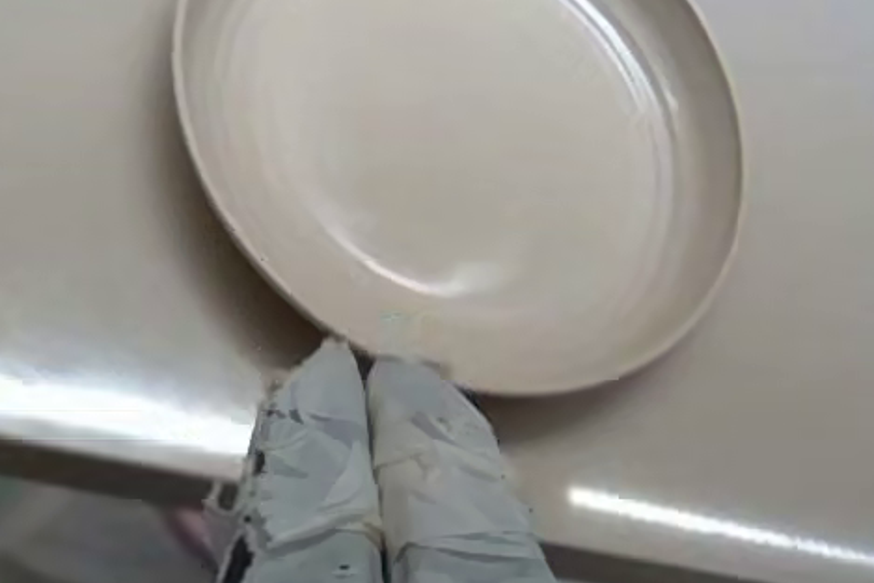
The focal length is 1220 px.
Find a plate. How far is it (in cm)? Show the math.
Location: (457, 110)
Edges: (184, 6), (736, 220)
Apparent span = √((736 - 184)² + (220 - 6)²) = 592 px
Real span ≈ 19.5 cm
Depth = focal length × real span / apparent span = 1220 × 19.5 / 592 = 40.2 cm
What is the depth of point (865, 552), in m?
0.413
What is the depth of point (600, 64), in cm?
42.9
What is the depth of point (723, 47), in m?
0.450
